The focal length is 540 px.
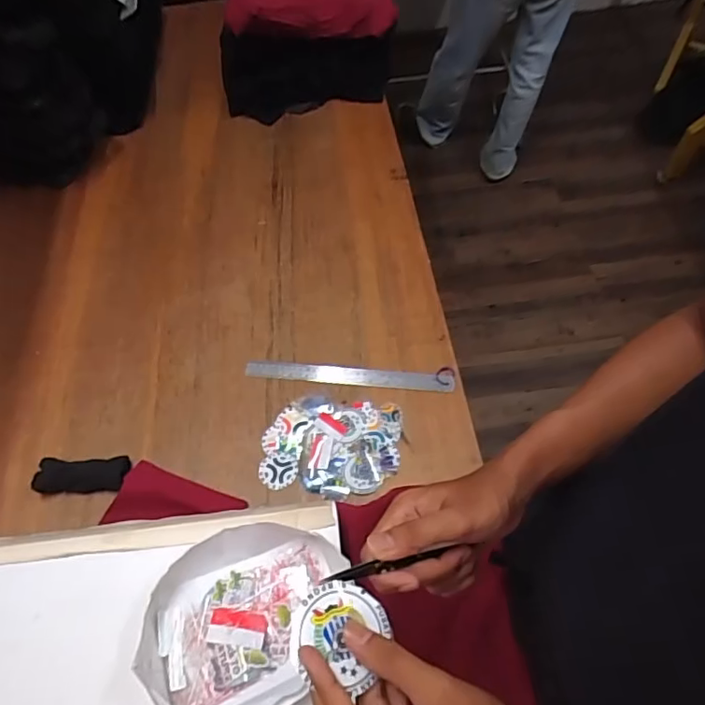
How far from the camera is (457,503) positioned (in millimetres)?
385

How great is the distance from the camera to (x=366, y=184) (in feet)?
3.447

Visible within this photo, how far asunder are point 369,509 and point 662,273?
5.627 feet

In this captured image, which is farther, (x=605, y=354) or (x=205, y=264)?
(x=605, y=354)

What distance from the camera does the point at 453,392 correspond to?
32.65 inches

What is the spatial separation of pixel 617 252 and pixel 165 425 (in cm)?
177.9

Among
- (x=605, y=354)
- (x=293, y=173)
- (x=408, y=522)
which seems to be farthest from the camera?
(x=605, y=354)

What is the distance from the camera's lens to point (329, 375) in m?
0.849

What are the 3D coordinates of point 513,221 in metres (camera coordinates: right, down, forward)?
(0.609, -0.494, 2.048)

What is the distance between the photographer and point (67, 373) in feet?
2.913

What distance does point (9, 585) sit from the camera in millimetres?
550

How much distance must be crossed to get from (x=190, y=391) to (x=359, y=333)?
0.285 meters

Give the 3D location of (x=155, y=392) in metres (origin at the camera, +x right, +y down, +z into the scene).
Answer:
(-0.308, 0.063, 0.853)

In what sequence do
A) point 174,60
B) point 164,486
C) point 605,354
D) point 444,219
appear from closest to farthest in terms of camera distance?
1. point 164,486
2. point 174,60
3. point 605,354
4. point 444,219

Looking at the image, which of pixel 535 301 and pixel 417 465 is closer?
pixel 417 465

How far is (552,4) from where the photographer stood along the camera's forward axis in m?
1.698

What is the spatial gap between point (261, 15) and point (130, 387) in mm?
729

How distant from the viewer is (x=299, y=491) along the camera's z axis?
2.492 feet

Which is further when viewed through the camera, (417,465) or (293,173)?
(293,173)

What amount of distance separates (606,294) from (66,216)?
1.670 m

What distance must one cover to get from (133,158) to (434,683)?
113.3 centimetres

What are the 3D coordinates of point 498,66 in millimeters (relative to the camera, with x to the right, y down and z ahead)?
(622, -1217, 2313)

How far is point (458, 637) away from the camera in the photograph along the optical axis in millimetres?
656
